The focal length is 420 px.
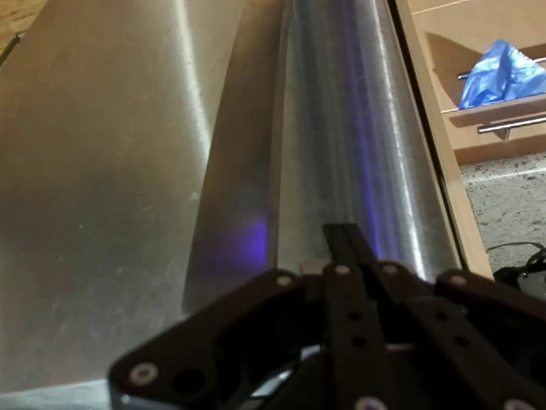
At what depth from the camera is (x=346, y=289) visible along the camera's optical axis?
115 mm

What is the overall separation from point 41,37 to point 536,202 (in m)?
1.009

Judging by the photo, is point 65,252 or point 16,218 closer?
point 65,252

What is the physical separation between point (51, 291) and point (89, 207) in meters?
0.107

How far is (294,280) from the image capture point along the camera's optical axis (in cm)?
12.0

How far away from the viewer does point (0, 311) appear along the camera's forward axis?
438mm

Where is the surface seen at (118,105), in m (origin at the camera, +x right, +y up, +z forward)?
(-0.228, 0.146, 0.610)

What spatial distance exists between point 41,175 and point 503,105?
686 mm

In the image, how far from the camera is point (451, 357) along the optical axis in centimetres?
8.4

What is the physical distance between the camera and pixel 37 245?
0.482m

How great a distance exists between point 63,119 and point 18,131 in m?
0.096

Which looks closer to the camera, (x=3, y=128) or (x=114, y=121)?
(x=114, y=121)

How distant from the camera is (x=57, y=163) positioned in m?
0.572

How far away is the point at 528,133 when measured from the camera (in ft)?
1.896

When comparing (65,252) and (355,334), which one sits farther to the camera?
(65,252)

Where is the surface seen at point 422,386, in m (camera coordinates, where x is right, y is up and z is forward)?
(0.030, -0.037, 0.085)

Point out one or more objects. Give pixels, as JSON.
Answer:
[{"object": "raised handle strip", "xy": [241, 170]}]

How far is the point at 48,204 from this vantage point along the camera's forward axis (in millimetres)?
522
